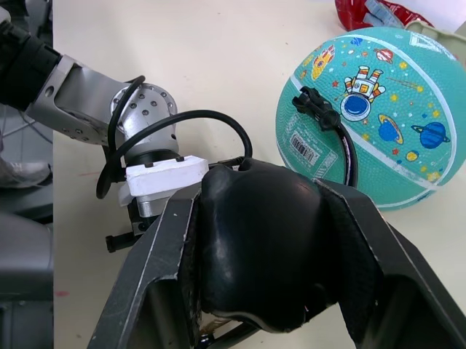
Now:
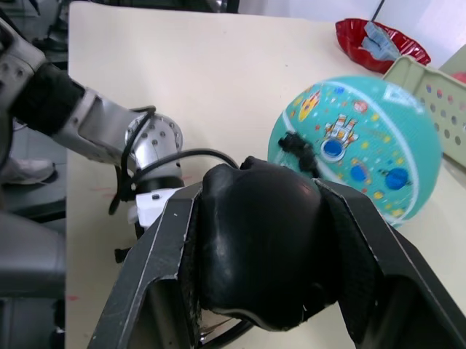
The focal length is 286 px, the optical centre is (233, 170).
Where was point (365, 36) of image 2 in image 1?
[367, 12]
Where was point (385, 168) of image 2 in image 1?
[419, 123]
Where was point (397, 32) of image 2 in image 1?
[399, 6]
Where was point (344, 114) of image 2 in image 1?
[365, 65]
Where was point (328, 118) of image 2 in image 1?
[347, 72]
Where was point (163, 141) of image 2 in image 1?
[155, 111]
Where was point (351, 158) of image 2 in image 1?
[378, 115]
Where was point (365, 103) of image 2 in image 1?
[389, 51]
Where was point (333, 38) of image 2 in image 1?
[332, 16]
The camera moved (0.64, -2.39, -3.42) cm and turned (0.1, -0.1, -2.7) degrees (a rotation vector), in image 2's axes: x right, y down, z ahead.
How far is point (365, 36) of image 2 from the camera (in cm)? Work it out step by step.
Match in image 1: (367, 12)
Lens distortion: small
Without the rotation = (367, 12) rotated by (-0.1, 0.1, 2.7) degrees = (375, 19)
Shift in y = 19 - 36 = -17 px
Pixels from centre = 19 - 170 = -151 px
Depth = (focal length * move down - pixels from centre * move ahead) / shift = (286 * (-2.39) - (-151) * (-3.42)) / (-17) = (-683.54 - 516.42) / (-17) = -1199.96 / (-17) = 70.6 cm
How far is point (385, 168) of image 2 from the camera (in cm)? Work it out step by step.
Match in image 1: (419, 123)
Lens distortion: small
Without the rotation = (419, 123) rotated by (-0.1, 0.1, 2.7) degrees = (422, 132)
Shift in x = 422 - 385 = 37 px
Pixels from centre = 422 - 233 = 189 px
Depth = (focal length * move right - pixels from centre * move ahead) / shift = (286 * 0.64 - 189 * (-3.42)) / 37 = (183.04 - (-646.38)) / 37 = 829.42 / 37 = 22.4 cm
